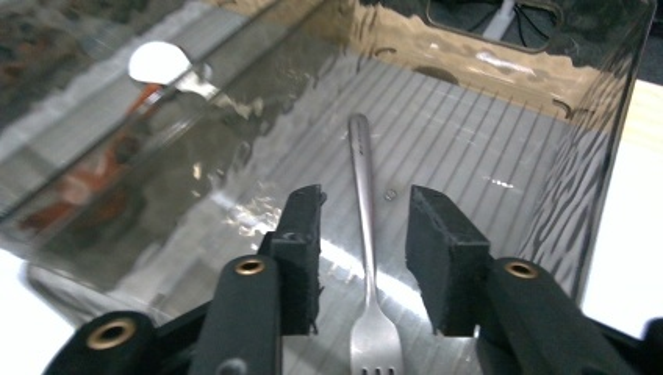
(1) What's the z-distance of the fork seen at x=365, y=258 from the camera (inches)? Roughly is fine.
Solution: 7 in.
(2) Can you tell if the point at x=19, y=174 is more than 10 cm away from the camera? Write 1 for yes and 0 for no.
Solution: 1
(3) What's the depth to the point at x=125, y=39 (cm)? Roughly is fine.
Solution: 31 cm.
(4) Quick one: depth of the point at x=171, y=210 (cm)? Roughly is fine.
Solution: 19 cm.
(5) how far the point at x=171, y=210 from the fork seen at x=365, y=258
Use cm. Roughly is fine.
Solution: 11 cm.
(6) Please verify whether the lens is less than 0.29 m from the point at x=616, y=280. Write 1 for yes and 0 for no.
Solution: 1
